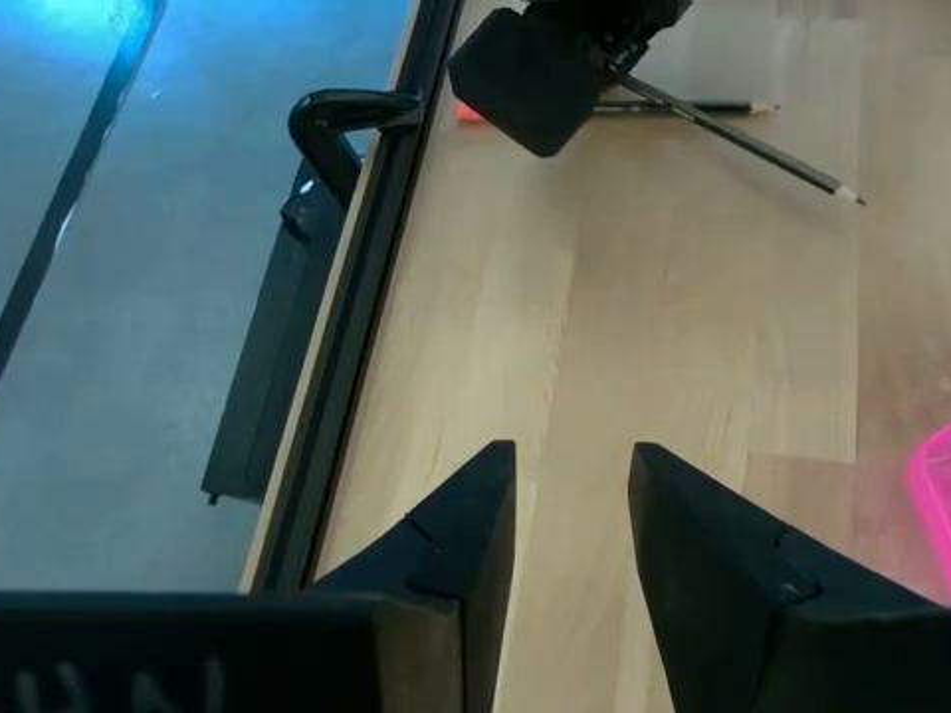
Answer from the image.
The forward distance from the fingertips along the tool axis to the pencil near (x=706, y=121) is 27.5 cm.
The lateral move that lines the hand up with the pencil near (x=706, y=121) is 9.2 cm to the right.
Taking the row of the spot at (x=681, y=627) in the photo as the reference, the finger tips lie above it.
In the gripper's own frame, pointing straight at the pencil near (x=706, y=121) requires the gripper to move up.
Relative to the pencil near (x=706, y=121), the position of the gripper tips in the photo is lower.
